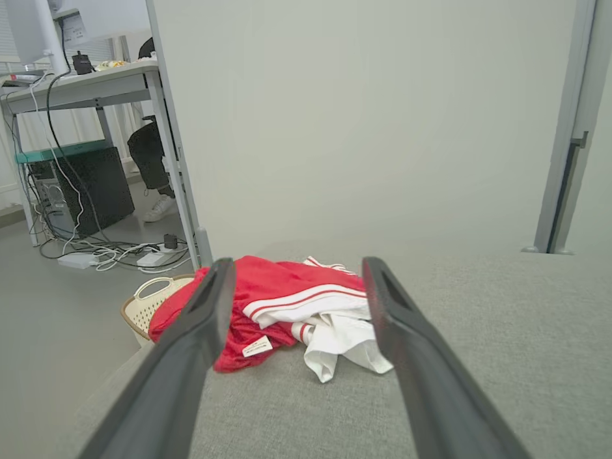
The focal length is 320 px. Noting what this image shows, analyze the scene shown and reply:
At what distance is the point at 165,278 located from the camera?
1.001 metres

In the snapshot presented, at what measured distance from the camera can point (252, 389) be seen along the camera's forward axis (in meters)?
0.276

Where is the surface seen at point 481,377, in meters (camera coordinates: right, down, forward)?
(0.144, 0.122, 0.255)

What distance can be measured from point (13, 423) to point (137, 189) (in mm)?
2262

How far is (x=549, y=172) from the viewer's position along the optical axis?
0.703 meters

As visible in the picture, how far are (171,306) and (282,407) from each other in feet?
0.489

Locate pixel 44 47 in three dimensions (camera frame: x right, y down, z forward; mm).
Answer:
(-983, -688, 1184)

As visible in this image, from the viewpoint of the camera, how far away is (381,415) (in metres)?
0.237

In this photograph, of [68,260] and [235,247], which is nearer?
[235,247]

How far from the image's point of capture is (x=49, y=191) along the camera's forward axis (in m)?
1.694

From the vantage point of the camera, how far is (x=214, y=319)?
81mm

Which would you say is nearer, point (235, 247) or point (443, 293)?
point (443, 293)

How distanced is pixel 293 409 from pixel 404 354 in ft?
0.718

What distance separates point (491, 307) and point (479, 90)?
0.553m

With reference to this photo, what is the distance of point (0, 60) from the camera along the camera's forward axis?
228.8 centimetres

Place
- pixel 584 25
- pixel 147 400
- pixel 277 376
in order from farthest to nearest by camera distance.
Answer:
pixel 584 25
pixel 277 376
pixel 147 400

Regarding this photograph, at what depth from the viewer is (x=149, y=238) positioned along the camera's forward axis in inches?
70.74

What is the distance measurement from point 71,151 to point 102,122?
47.2cm

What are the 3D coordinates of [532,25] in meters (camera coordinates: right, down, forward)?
(0.445, -0.403, 0.624)

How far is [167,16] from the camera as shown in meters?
0.871

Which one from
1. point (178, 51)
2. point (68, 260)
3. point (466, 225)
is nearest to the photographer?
point (466, 225)

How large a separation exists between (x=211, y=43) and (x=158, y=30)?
0.167 metres

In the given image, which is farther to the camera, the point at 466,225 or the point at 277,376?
the point at 466,225
